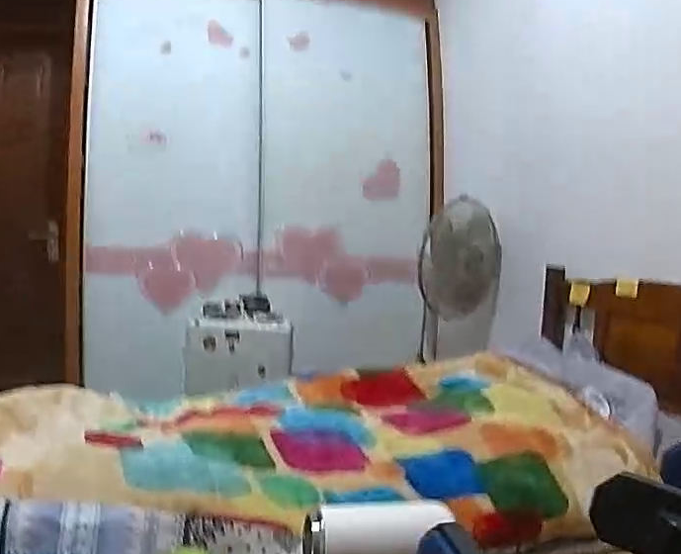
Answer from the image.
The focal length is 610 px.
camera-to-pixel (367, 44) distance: 252 cm
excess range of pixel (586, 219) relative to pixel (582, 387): 40 cm
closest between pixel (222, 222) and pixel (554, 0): Pixel (554, 0)
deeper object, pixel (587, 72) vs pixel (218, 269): Pixel (218, 269)
